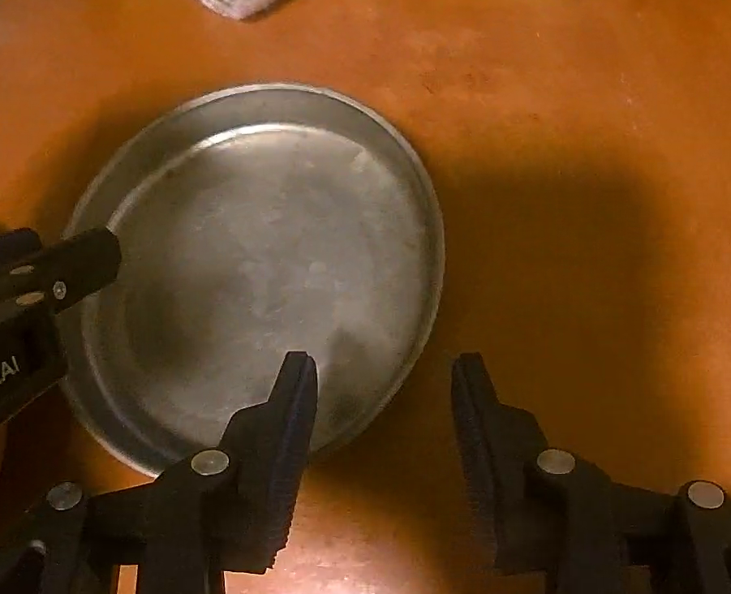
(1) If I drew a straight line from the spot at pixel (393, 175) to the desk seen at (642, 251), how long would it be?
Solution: roughly 8.9 cm
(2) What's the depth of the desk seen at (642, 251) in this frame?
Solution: roughly 15.0 cm
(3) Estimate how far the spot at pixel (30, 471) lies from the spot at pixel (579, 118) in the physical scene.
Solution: roughly 25.4 cm
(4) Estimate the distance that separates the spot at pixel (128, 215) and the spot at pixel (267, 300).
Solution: roughly 7.0 cm
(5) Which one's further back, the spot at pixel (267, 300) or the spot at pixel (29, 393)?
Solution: the spot at pixel (267, 300)
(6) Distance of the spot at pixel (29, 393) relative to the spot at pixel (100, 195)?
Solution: roughly 10.8 cm
